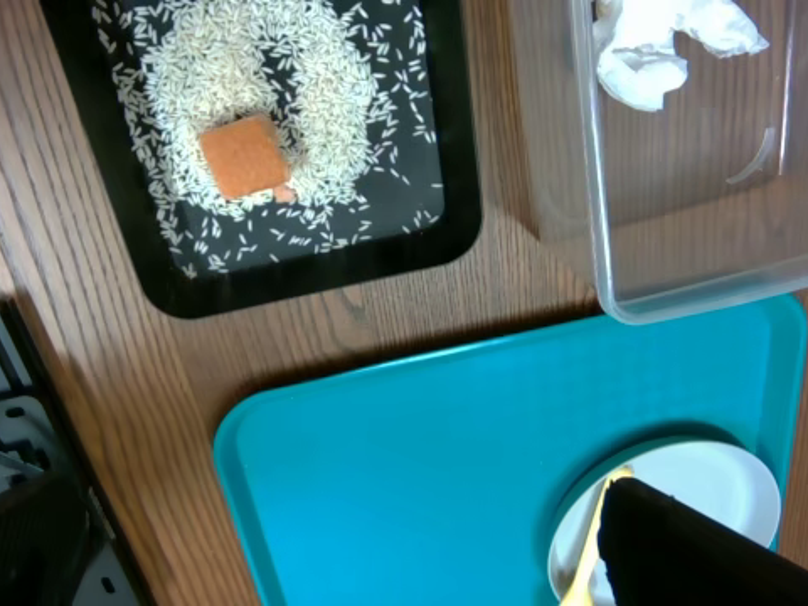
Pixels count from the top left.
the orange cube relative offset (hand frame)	Left: 5 cm, then up: 1 cm, then forward: 21 cm
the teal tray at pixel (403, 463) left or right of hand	Right
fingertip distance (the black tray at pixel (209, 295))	25 cm
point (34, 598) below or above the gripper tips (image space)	Below
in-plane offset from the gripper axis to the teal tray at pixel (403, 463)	Right: 4 cm, then down: 20 cm
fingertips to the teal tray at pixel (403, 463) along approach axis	23 cm
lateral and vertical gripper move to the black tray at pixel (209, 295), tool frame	Left: 8 cm, then down: 7 cm
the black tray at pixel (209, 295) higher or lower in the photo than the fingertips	Higher
